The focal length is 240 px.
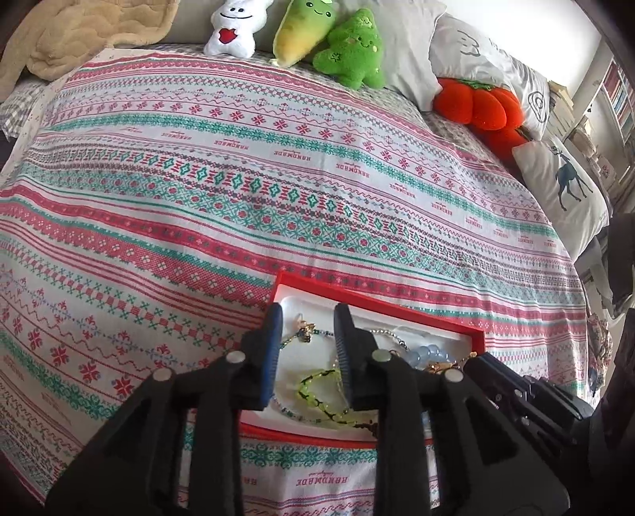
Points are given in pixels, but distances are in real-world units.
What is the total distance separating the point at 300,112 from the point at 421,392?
1.044ft

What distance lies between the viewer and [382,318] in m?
0.158

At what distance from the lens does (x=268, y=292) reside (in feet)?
0.620

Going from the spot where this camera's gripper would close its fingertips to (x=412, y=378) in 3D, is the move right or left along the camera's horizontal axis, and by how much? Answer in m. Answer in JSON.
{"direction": "right", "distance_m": 0.034}

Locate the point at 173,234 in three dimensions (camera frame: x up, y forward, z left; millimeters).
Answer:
(12, 171, 105)

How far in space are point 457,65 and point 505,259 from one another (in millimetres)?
655

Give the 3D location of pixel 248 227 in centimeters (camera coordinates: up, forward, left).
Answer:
(1.9, 20.1, 5.0)

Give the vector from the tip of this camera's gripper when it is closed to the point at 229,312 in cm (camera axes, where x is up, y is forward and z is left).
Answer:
(-1.1, 4.1, 5.8)

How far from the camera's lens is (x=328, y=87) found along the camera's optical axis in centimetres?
32.8

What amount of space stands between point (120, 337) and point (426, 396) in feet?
0.576

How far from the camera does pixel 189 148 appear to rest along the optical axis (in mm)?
215

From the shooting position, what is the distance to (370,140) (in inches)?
11.51

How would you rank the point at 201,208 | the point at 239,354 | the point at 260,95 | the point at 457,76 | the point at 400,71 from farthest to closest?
the point at 457,76 → the point at 400,71 → the point at 260,95 → the point at 201,208 → the point at 239,354

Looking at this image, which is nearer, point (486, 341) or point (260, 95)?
point (486, 341)

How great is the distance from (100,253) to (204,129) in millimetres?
187

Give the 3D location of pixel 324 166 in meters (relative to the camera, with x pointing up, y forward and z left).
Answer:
(0.093, 0.259, -0.019)

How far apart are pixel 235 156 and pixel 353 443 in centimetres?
25.7

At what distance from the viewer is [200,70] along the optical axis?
260mm

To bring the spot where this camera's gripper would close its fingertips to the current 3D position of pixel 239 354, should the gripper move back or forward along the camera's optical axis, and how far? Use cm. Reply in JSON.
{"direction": "back", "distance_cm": 5.1}

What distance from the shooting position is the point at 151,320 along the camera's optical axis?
0.138m

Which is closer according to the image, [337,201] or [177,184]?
[177,184]

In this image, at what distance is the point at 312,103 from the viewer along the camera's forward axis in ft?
0.951

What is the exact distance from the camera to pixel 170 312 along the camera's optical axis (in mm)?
151

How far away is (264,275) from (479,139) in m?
0.795

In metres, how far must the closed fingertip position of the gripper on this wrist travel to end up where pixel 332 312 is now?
0.028

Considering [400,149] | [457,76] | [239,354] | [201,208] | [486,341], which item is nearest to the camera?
[239,354]

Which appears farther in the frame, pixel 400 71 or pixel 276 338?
pixel 400 71
